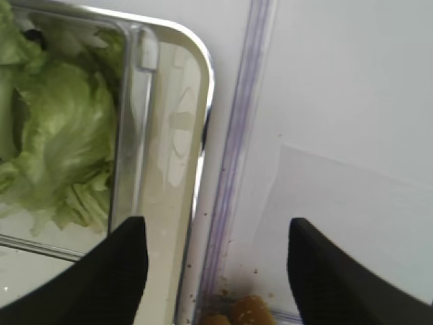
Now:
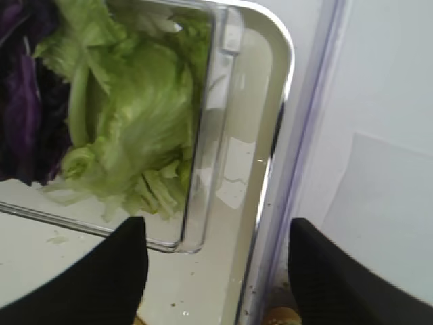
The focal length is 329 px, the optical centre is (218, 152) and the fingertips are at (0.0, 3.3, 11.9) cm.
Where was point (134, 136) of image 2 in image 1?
[53, 151]
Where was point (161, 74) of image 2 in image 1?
[78, 90]
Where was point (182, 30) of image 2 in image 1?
[109, 45]
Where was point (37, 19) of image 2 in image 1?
out of view
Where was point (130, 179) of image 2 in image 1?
[53, 193]
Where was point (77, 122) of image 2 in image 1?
[3, 136]
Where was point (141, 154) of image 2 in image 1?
[60, 168]
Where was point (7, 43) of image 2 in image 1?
out of view
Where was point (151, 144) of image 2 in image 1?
[69, 159]
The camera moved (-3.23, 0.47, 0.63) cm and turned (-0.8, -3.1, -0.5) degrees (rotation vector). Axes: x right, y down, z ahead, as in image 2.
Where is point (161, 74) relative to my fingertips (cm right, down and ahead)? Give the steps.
Match in image 1: (78, 90)
Lens distortion: small
Corrected for the turn = (78, 90) rotated by (0.8, 3.1, 0.5) degrees = (99, 85)
Shift in x = 99 − 161 = -62 px
Pixels from centre = 99 − 218 = -119 px
Depth = (focal length × move right − pixels from centre × move ahead) ÷ shift = (329 × (-3.23) − (-119) × 0.63) ÷ (-62) = (-1062.67 − (-74.97)) ÷ (-62) = -987.7 ÷ (-62) = 15.9 cm
Right of the camera = (x − centre x) × depth ÷ focal length = (161 − 218) × 15.9 ÷ 329 = -2.8 cm
Down from the camera = (y − centre y) × depth ÷ focal length = (74 − 152) × 15.9 ÷ 329 = -3.8 cm
Offset = (right, down, depth) − fingertips = (-2.8, -3.8, 15.9) − (0.0, 3.3, 11.9) = (-2.8, -7.1, 4.0) cm
Between the fingers? no
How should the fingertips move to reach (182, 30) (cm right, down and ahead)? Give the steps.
Match in image 1: (109, 45)
Lens distortion: small
Corrected for the turn = (109, 45) rotated by (0.8, 3.1, 0.5) degrees = (129, 41)
Shift in x = 129 − 182 = -53 px
Pixels from centre = 129 − 218 = -89 px
Depth = (focal length × move right − pixels from centre × move ahead) ÷ shift = (329 × (-3.23) − (-89) × 0.63) ÷ (-53) = (-1062.67 − (-56.07)) ÷ (-53) = -1006.6 ÷ (-53) = 19.0 cm
Right of the camera = (x − centre x) × depth ÷ focal length = (182 − 218) × 19.0 ÷ 329 = -2.1 cm
Down from the camera = (y − centre y) × depth ÷ focal length = (30 − 152) × 19.0 ÷ 329 = -7.0 cm
Offset = (right, down, depth) − fingertips = (-2.1, -7.0, 19.0) − (0.0, 3.3, 11.9) = (-2.1, -10.3, 7.1) cm
Between the fingers? no
